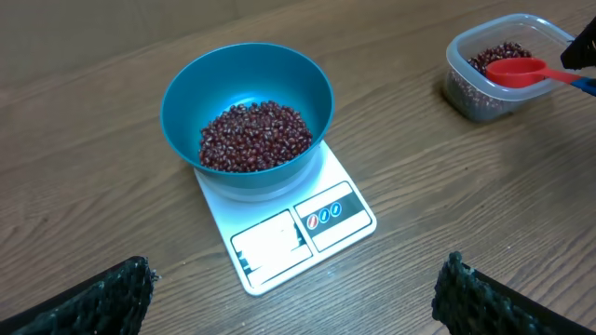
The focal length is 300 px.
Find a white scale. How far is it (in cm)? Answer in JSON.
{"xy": [291, 222], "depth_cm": 31.7}
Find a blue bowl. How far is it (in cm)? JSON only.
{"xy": [247, 73], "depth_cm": 35.7}
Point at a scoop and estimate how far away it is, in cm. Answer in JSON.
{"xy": [514, 73], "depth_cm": 39.5}
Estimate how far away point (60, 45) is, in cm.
44.4
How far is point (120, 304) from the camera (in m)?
0.081
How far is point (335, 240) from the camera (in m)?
0.312
